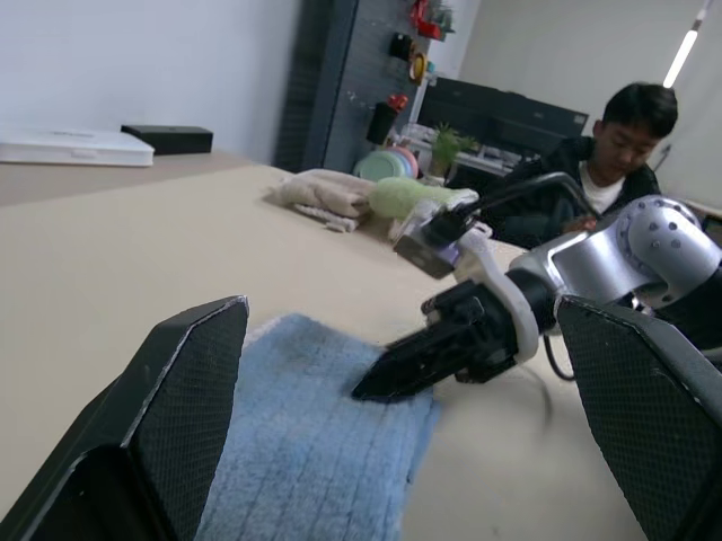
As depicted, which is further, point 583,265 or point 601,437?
point 583,265

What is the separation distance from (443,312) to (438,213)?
0.201 ft

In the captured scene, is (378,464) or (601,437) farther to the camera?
(378,464)

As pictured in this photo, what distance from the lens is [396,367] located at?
244 millimetres

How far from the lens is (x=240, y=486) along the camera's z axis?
0.558 ft

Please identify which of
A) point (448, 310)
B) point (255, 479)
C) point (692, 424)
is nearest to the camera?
point (692, 424)

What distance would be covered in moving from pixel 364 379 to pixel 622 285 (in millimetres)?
175

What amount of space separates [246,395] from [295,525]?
3.01 inches

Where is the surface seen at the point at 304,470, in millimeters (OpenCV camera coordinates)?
(-24, 82, 183)

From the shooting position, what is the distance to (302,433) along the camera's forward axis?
204mm

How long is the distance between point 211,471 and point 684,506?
0.075 meters

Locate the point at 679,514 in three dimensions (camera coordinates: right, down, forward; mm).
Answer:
(46, 35, 63)

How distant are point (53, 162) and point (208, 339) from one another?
0.603 meters

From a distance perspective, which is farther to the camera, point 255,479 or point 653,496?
point 255,479

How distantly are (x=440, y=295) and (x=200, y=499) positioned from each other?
215 mm

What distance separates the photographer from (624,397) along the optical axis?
0.077 meters

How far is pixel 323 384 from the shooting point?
0.249 meters

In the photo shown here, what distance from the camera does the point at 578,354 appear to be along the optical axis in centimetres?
9.2

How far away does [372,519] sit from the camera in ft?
0.561

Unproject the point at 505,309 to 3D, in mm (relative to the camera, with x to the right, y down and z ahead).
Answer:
(85, 22, 262)

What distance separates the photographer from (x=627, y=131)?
1.135 meters

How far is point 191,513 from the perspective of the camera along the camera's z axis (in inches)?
2.74

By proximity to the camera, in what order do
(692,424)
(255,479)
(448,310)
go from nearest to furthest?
(692,424) → (255,479) → (448,310)
